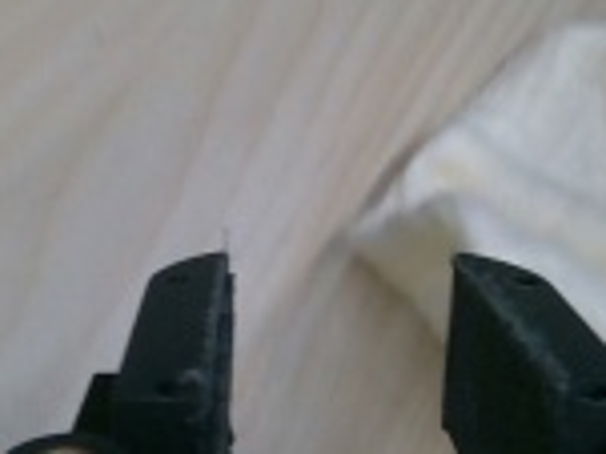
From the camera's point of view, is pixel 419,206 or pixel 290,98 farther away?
pixel 290,98

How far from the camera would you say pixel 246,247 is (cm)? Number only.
17.6

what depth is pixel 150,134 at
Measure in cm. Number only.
19.0

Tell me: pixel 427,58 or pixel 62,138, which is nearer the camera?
pixel 62,138

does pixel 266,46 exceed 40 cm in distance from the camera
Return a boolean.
False

